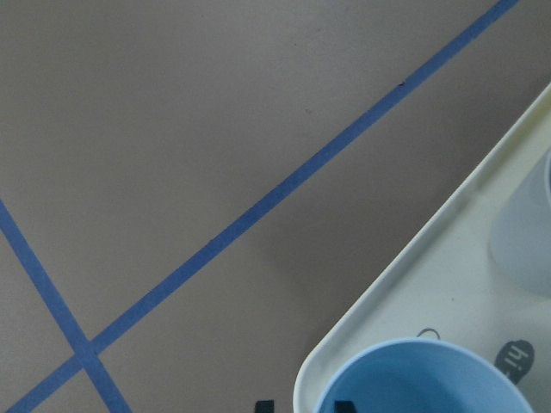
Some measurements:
**Question:** Which one is deeper in the image, the surface at column 508, row 164 or the surface at column 107, row 26?
a: the surface at column 508, row 164
b: the surface at column 107, row 26
**Answer:** b

**Question:** Please verify whether the lens is less than 0.5 m from the surface at column 93, row 261.
a: Yes
b: No
**Answer:** a

**Question:** The surface at column 277, row 123 — depth?
a: 0.155 m
b: 0.486 m
c: 0.274 m
d: 0.088 m
**Answer:** c

**Question:** I'm wondering how far the surface at column 428, row 171 is from the surface at column 508, row 164.
a: 0.022 m
b: 0.033 m
c: 0.048 m
**Answer:** c

**Question:** how about the surface at column 358, row 17, is it farther than 0.1 m from the camera
a: Yes
b: No
**Answer:** a

